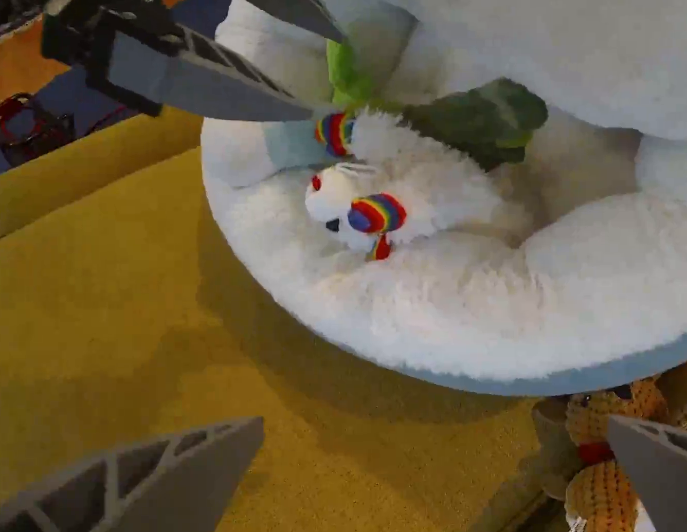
whats closer to the camera pixel x=602, y=40 or pixel x=10, y=284
Reply in plain English.
Going with pixel x=602, y=40.
How much more remote from the camera is pixel x=78, y=88 than pixel x=106, y=148 in mm? Reply in plain English.
About 1393mm further away.
Who is nearer to the camera, pixel x=119, y=518 or pixel x=491, y=97? Reply in plain English.
Going with pixel x=119, y=518.
Depth reading at pixel x=361, y=11 in mm? Reply in plain English.
Its depth is about 480mm.
